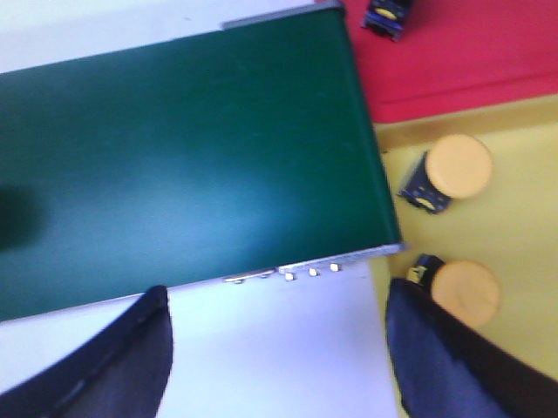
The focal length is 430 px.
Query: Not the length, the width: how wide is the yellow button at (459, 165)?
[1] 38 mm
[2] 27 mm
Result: 1
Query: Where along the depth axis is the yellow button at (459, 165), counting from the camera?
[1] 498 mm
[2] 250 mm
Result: 2
